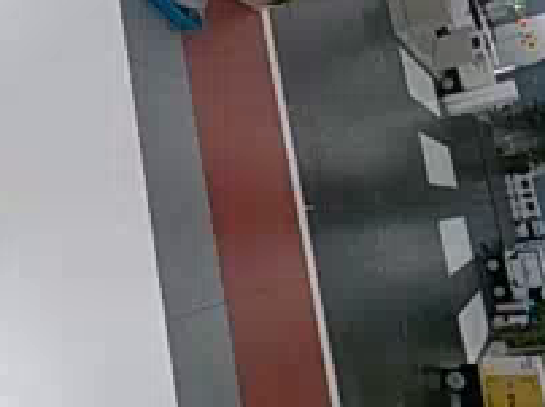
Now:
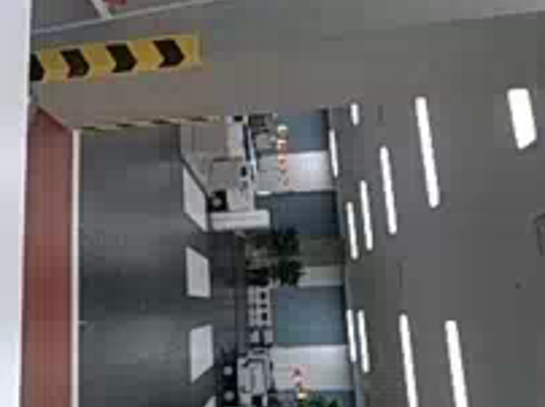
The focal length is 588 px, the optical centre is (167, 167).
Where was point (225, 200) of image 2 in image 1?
[458, 80]
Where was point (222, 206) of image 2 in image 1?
[456, 87]
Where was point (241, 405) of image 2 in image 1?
[515, 300]
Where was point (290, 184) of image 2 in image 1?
[540, 51]
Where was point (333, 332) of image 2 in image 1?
out of view
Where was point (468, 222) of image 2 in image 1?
out of view
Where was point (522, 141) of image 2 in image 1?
out of view
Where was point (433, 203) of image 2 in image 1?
out of view
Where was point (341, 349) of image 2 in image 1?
out of view
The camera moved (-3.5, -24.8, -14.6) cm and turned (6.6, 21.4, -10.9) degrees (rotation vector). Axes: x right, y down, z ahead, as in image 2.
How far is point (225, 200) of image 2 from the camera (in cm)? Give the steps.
In image 1: (458, 80)
Lens distortion: small
Without the rotation = (458, 80) rotated by (-6.6, -21.4, 10.9) degrees = (221, 185)
Parallax in y = 185 - 200 = -15 px
Pixels from centre = 185 - 167 = 18 px
Depth = (focal length * move down - pixels from centre * move ahead) / parallax = (588 * (-24.8) - 18 * (-14.6)) / (-15) = (-14582.4 - (-262.8)) / (-15) = -14319.6 / (-15) = 954.6 cm
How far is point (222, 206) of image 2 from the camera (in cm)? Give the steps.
In image 1: (456, 87)
Lens distortion: small
Without the rotation = (456, 87) rotated by (-6.6, -21.4, 10.9) degrees = (219, 191)
Parallax in y = 191 - 206 = -15 px
Pixels from centre = 191 - 167 = 24 px
Depth = (focal length * move down - pixels from centre * move ahead) / parallax = (588 * (-24.8) - 24 * (-14.6)) / (-15) = (-14582.4 - (-350.4)) / (-15) = -14232 / (-15) = 948.8 cm
